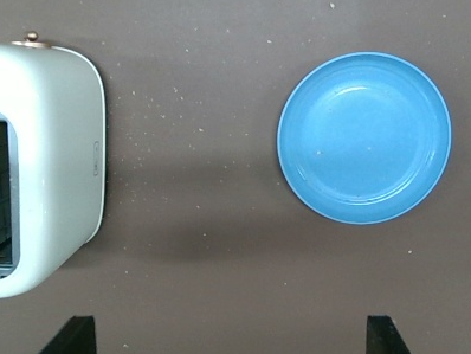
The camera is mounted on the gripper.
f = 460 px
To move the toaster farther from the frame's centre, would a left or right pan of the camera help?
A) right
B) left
A
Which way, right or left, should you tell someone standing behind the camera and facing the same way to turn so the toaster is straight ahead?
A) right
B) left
B
